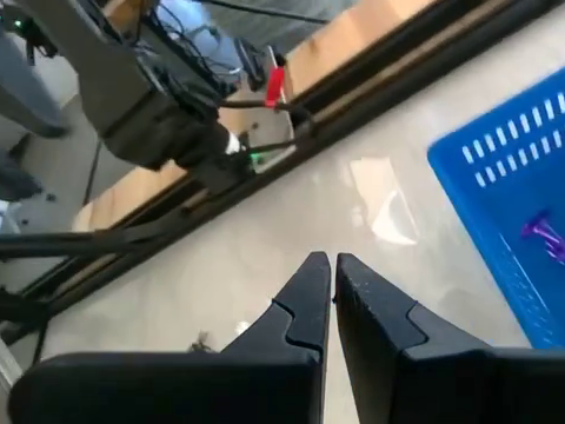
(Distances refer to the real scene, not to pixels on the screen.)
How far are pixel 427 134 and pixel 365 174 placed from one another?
0.193 feet

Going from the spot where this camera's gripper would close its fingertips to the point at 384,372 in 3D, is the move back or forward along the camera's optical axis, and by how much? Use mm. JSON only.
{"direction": "back", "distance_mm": 43}

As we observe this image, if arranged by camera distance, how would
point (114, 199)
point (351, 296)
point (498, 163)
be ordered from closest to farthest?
1. point (351, 296)
2. point (498, 163)
3. point (114, 199)

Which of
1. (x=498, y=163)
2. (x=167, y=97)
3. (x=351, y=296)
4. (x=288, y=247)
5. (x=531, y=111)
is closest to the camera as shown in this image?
(x=351, y=296)

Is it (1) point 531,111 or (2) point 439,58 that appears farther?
(2) point 439,58

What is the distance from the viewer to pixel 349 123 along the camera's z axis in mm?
341

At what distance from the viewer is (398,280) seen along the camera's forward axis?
0.857ft

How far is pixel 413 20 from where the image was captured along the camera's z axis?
1.098 ft

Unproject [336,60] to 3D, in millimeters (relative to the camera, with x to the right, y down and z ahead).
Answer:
(58, -163, 408)

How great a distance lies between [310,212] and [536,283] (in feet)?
0.596

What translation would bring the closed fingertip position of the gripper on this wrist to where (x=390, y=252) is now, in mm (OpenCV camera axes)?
(62, 11, 166)

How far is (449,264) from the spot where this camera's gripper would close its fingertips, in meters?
0.166

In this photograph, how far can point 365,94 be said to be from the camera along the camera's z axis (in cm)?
33.6

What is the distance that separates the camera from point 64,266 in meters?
0.531

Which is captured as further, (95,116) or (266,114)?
(266,114)

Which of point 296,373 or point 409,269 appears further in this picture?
point 409,269

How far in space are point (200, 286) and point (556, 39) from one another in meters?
0.365

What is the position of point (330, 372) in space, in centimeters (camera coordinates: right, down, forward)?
(3.3, 11.1, 26.1)

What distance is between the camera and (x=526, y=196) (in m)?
0.231

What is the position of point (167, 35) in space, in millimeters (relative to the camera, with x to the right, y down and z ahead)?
(-401, -619, 1359)

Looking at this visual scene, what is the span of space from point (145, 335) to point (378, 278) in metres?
0.372

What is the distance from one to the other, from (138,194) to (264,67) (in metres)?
0.236

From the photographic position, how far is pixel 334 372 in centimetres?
25.9

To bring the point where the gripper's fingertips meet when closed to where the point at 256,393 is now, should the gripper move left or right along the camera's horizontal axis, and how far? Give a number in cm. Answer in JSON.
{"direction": "left", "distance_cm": 1.9}

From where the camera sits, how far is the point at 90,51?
292mm

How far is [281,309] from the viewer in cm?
7.2

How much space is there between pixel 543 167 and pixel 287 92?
0.282 m
